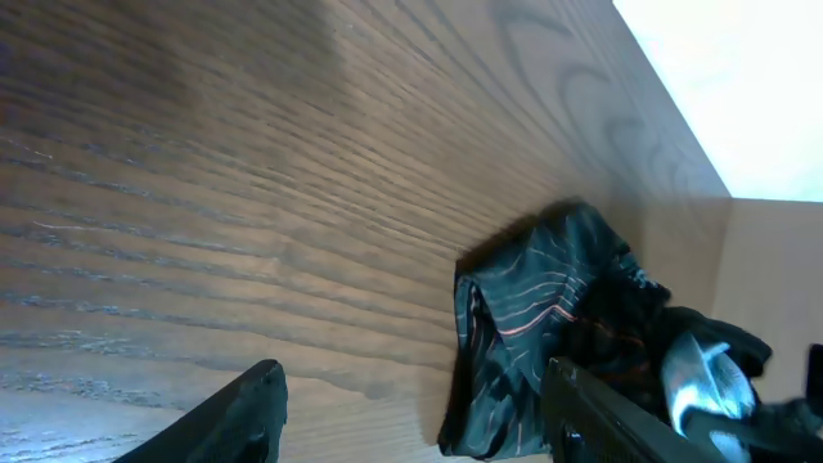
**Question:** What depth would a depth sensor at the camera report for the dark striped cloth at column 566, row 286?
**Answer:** 33.7cm

